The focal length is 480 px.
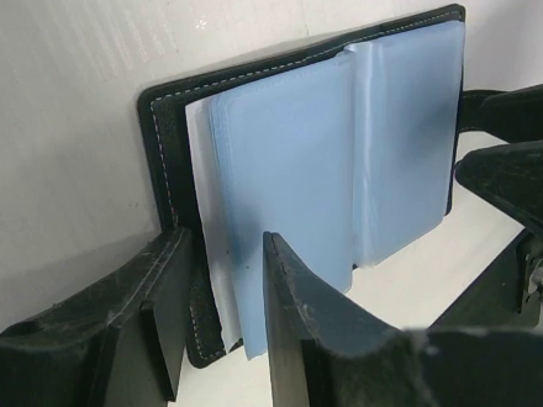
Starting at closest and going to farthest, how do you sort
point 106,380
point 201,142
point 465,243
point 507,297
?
point 106,380 → point 201,142 → point 465,243 → point 507,297

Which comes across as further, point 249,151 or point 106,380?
point 249,151

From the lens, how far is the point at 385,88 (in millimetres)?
185

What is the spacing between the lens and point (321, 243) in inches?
7.31

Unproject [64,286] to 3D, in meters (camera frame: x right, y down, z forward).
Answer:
(-0.059, 0.024, 0.134)

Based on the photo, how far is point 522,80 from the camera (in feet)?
0.905

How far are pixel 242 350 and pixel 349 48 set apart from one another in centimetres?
12.2

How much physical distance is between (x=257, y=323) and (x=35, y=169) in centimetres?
9.6

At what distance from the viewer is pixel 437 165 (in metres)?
0.229

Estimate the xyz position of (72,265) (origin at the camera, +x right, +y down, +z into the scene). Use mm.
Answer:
(-56, 18, 133)

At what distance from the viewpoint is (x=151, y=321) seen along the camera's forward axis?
0.289 feet

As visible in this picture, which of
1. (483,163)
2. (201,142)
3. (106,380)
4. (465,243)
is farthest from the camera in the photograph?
(465,243)

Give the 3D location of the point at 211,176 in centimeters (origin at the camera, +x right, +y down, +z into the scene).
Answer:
(-1.8, -0.8, 14.7)

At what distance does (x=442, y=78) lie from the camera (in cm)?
20.8

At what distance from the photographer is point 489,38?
0.239 metres

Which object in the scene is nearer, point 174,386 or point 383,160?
point 174,386

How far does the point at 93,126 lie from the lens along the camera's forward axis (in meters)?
0.124

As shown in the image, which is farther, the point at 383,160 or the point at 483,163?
the point at 383,160

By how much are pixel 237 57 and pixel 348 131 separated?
5.4cm

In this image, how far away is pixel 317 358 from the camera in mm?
42

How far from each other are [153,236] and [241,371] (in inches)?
3.21

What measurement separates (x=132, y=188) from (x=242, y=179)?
0.034 metres

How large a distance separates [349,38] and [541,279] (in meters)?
0.315
